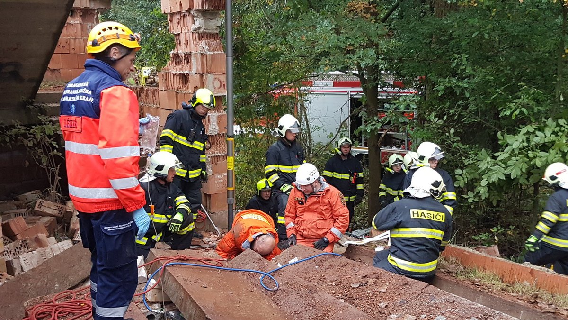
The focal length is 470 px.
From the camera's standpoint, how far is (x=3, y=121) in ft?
23.0

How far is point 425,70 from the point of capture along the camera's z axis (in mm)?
7422

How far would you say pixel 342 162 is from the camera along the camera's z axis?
28.0ft

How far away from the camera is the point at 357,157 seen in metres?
8.95

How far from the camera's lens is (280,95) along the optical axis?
9.44 meters

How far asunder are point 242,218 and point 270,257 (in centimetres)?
56

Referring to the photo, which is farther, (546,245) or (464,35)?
(464,35)

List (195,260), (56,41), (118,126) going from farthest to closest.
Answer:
1. (56,41)
2. (195,260)
3. (118,126)

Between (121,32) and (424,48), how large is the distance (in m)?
5.51

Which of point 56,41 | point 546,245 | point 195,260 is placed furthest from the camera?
point 56,41

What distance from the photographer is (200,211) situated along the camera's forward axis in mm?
7207

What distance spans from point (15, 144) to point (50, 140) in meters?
0.70

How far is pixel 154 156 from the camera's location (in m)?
5.16

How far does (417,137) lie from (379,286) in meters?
3.59

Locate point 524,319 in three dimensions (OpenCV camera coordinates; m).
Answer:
(2.07, 1.37, 4.05)

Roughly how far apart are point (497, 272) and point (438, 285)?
24.1 inches

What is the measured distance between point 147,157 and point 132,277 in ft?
14.7

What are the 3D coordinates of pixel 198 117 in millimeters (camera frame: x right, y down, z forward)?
(-1144, -567, 6277)

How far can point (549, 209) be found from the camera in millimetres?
5188

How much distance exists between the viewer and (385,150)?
1166 centimetres

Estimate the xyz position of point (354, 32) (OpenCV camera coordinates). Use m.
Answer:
(1.06, -1.91, 7.09)

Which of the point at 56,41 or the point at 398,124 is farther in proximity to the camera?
the point at 398,124

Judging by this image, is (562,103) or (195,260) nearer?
(195,260)
